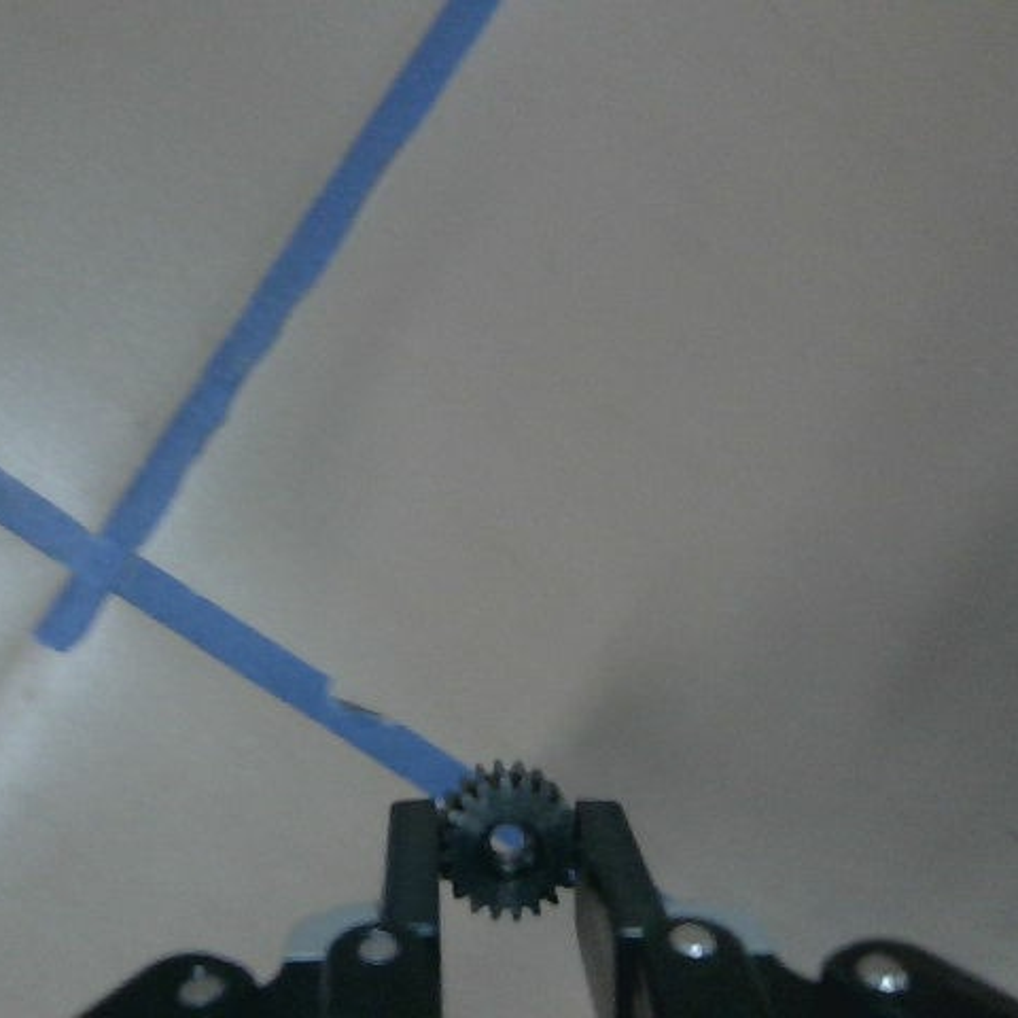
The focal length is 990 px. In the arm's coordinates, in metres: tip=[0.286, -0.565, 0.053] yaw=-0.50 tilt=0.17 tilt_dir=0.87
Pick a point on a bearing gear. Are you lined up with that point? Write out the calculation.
Bearing gear: pixel (505, 826)
Where the gripper would land: (505, 864)
Offset right in the image: about -0.002 m
Offset up in the image: about 0.009 m
Image right, in the arm's axes = (cos(yaw), sin(yaw)) = (cos(-0.50), sin(-0.50)) = (0.878, -0.479)
Image up, in the arm's axes = (-sin(yaw), cos(yaw)) = (0.479, 0.878)
Move = offset right * image right + offset up * image up = -0.002 * (0.878, -0.479) + 0.009 * (0.479, 0.878) = (0.003, 0.009) m
New position = tip + move = (0.286, -0.565) + (0.003, 0.009) = (0.289, -0.556) m
Distance to move = sqrt(0.003^2 + 0.009^2) = 0.009 m
Lined up (within 0.02 m)? 0.009 < 0.02, so yes
